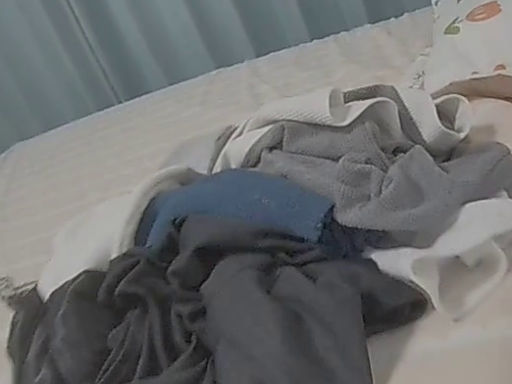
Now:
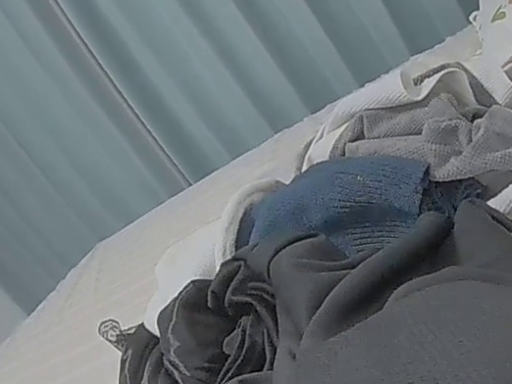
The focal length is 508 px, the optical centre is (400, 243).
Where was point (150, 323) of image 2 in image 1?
[43, 293]
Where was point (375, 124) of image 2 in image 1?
[295, 137]
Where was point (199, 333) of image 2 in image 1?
[86, 325]
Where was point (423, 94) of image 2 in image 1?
[348, 120]
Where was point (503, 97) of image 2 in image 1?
[429, 135]
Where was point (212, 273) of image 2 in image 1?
[107, 264]
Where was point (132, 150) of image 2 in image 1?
[65, 52]
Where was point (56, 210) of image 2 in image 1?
out of view
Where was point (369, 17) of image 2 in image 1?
out of view
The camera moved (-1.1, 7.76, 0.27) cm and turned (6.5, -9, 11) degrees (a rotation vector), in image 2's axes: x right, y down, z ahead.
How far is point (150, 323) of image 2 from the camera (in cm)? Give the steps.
Match in image 1: (43, 293)
Lens distortion: too large to triangulate
Depth by eye: about 47.6 cm
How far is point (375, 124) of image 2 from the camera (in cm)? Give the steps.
Match in image 1: (295, 137)
Lens distortion: small
With the camera's turn undone = (295, 137) rotated by (-6.5, 9, -11) degrees = (365, 211)
Shift in y = 211 - 124 = 87 px
Pixels from centre = 211 - 243 = -32 px
Depth = (focal length * move down - pixels from centre * move ahead) / shift = (508 * 7.76 - (-32) * 0.27) / 87 = (3942.08 - (-8.64)) / 87 = 3950.72 / 87 = 45.4 cm
